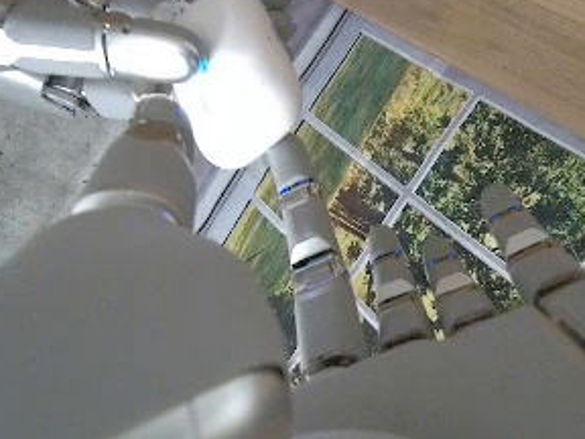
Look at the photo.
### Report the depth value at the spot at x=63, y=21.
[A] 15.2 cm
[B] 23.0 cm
A

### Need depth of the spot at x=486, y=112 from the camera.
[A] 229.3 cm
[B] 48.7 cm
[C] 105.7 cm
B

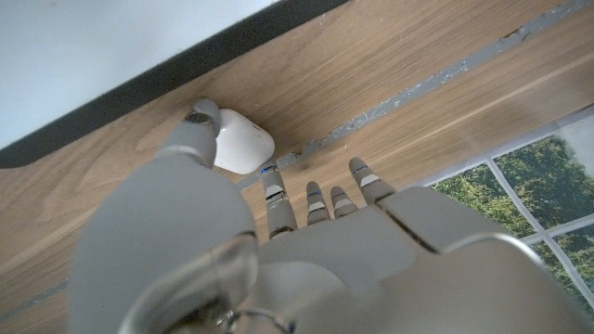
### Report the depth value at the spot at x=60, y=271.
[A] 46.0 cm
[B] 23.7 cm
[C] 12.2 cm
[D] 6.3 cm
B

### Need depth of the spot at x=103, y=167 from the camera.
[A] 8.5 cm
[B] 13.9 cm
B

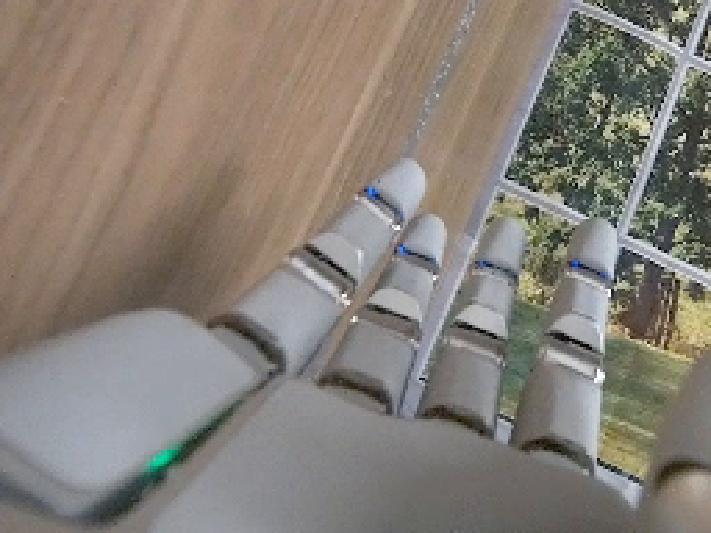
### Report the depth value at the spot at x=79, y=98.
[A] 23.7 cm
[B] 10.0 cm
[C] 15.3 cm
C

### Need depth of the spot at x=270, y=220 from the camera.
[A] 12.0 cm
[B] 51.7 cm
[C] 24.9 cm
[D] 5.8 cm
C

